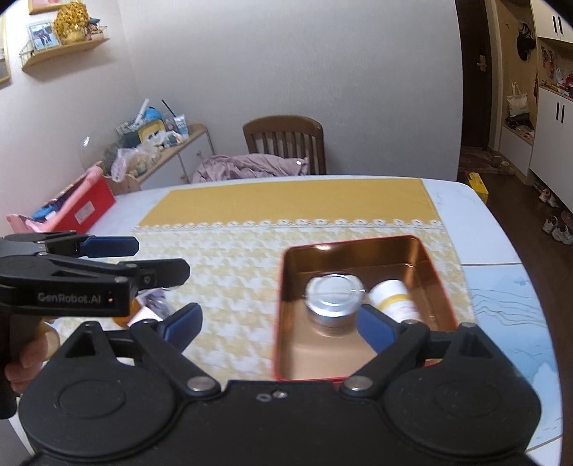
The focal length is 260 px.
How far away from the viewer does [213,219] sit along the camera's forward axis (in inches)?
22.18

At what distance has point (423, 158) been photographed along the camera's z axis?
1.147 meters

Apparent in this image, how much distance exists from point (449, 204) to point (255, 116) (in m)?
1.029

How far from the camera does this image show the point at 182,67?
106.5 cm

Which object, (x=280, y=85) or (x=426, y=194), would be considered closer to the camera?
(x=426, y=194)

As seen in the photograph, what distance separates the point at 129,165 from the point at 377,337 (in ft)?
3.175

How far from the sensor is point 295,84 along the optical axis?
106.0 centimetres

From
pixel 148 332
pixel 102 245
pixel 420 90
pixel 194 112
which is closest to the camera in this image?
pixel 148 332

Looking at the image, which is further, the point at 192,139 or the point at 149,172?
the point at 192,139

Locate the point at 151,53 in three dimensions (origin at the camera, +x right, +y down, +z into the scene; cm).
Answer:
(-68.3, -100.9, 101.4)

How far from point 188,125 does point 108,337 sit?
1404 mm

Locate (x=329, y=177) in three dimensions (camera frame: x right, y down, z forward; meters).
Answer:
(0.115, -0.159, 0.611)

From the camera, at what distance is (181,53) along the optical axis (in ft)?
3.324

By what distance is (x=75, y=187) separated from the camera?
25.39 inches

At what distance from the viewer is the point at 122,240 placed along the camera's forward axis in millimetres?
213

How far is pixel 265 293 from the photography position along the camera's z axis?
0.379 meters

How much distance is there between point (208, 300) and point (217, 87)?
3.769ft

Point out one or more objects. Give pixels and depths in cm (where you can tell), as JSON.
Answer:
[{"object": "yellow band", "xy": [394, 299]}, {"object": "red tin box", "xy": [412, 242], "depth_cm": 32.2}, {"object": "silver-lidded jar", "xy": [335, 296], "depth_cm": 31.0}]
